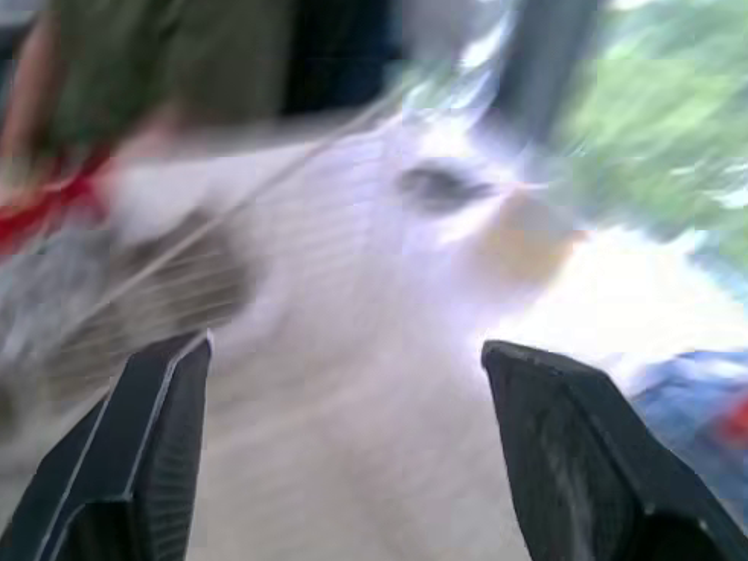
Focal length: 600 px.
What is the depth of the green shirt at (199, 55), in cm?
86.4
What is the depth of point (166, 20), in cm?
82.0
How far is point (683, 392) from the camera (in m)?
0.45
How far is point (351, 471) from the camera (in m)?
0.40
